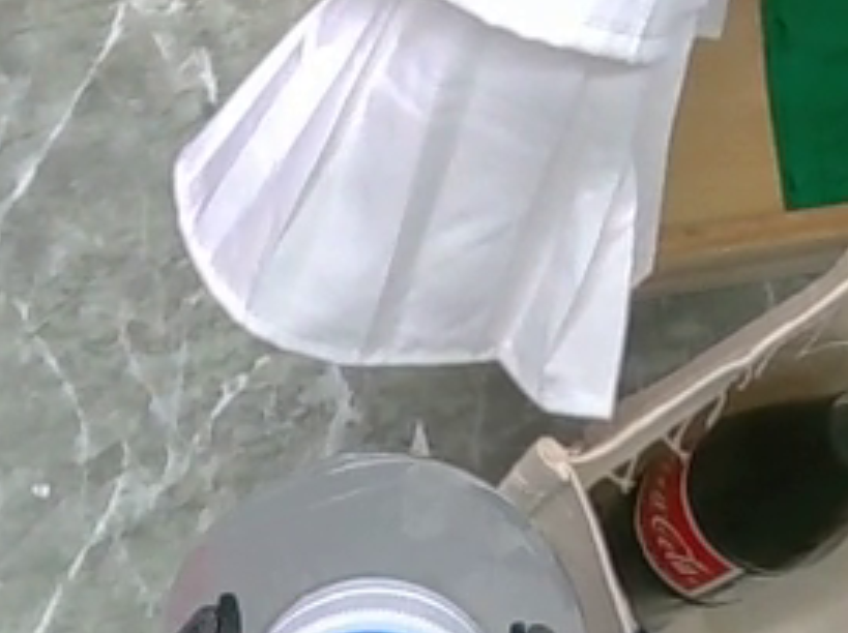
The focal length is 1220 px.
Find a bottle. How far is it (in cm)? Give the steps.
Location: (778, 479)
Edges: (793, 405), (843, 532)
Size in the image = sqrt((843 - 793)^2 + (532 - 405)^2) = 136 px
True size ≈ 4.6 cm
Distance = focal length * true size / size in the image = 1220 * 4.6 / 136 = 41.3 cm
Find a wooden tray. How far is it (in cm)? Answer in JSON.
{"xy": [731, 231], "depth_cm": 60.4}
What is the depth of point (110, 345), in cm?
57.4
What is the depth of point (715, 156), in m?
0.667
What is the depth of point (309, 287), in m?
0.297
